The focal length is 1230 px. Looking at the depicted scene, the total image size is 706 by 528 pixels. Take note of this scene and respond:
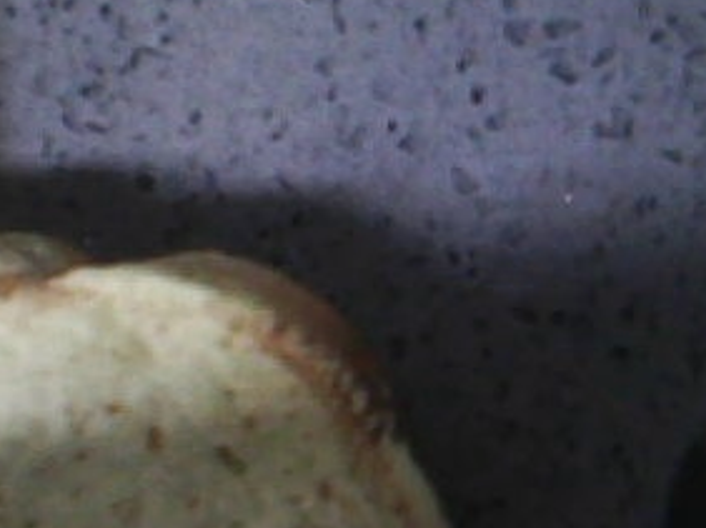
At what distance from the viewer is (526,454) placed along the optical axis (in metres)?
0.151

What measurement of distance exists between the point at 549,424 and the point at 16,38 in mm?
84

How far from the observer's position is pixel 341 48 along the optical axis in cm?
15.3

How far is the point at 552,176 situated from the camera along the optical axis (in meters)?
0.150

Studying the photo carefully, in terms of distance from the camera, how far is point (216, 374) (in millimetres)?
125

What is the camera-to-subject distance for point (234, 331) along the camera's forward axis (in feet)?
0.413

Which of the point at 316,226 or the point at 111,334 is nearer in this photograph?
the point at 111,334

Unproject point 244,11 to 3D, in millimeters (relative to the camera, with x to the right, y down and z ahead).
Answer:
(-14, -32, 155)

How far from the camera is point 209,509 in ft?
0.414

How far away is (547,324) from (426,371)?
0.015 m

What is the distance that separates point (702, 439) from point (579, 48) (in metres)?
0.047

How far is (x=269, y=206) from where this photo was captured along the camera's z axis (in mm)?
155

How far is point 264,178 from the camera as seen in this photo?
15.5cm

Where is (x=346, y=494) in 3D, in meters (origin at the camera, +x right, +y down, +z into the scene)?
(-0.001, 0.023, 0.125)

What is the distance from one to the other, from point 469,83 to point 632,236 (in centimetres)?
2.6

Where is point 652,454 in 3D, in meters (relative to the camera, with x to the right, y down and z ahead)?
(0.034, 0.022, 0.149)

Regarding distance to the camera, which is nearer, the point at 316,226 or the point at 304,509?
the point at 304,509

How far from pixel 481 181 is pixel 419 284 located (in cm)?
1.5

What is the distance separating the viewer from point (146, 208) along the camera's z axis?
0.158 metres
